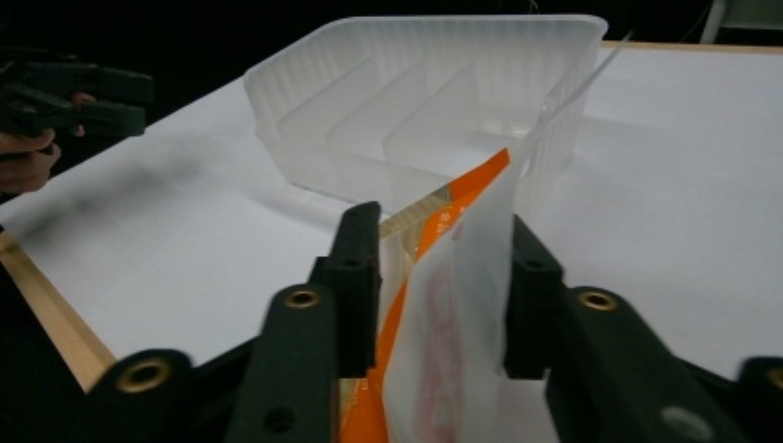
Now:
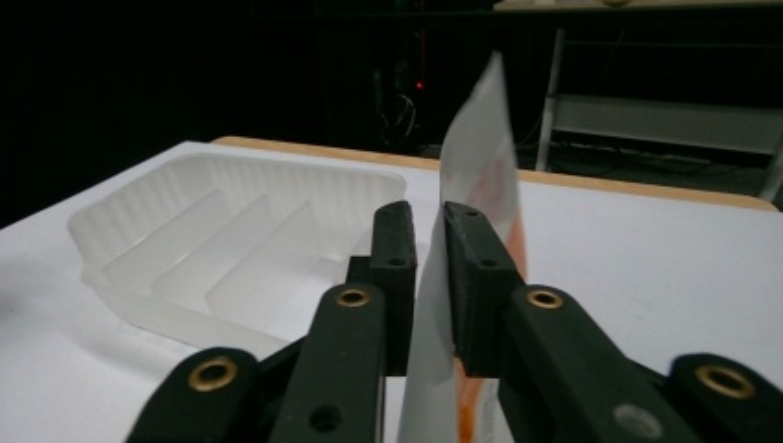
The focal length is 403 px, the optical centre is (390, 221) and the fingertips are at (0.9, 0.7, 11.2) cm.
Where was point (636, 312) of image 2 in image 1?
out of view
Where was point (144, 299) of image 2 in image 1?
[317, 151]
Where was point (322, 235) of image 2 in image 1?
[481, 105]
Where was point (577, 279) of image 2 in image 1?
out of view
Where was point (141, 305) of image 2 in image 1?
[312, 158]
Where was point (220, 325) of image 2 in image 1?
[395, 171]
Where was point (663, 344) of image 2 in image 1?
out of view
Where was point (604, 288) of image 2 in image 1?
out of view
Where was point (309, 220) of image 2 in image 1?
[470, 86]
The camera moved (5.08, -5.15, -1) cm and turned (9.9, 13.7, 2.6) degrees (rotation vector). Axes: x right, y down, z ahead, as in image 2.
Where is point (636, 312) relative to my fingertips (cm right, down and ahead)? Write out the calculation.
In image 1: out of view, so can't triangulate
Estimated depth ≈ 28.9 cm
Right of the camera ≈ 17.8 cm
Down from the camera ≈ 6.7 cm
Offset = (right, down, depth) - fingertips = (17.8, 6.7, 28.9) - (0.9, 0.7, 11.2) = (16.9, 6.0, 17.7) cm
Is that point where the fingertips would close? no
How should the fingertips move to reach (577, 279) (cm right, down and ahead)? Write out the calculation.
In image 1: out of view, so can't triangulate
Estimated depth ≈ 32.2 cm
Right of the camera = (x - centre x) · depth / focal length = (577 - 390) · 32.2 / 403 = 14.9 cm
Down from the camera = (y - centre y) · depth / focal length = (279 - 221) · 32.2 / 403 = 4.6 cm
Offset = (right, down, depth) - fingertips = (14.9, 4.6, 32.2) - (0.9, 0.7, 11.2) = (14.0, 3.9, 21.0) cm
Is that point where the fingertips would close? no
